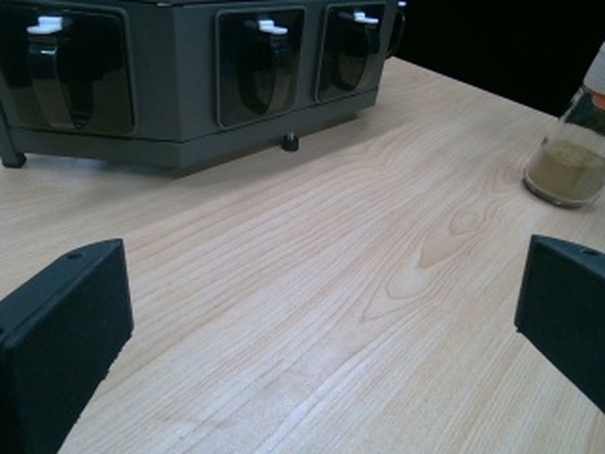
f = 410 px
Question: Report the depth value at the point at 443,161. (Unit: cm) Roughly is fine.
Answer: approximately 51 centimeters

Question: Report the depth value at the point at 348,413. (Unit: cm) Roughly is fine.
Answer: approximately 23 centimeters

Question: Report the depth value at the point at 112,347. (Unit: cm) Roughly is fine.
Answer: approximately 8 centimeters

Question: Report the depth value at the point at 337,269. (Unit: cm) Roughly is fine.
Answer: approximately 33 centimeters

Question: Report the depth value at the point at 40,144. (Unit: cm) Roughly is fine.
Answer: approximately 35 centimeters

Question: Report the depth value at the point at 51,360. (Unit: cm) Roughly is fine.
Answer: approximately 6 centimeters

